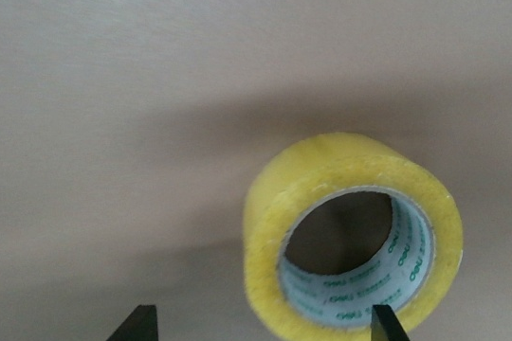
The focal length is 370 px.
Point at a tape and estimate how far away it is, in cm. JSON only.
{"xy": [352, 227], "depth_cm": 23.1}
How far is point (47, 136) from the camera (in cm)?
18.4
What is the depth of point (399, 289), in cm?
20.2
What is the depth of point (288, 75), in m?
0.19
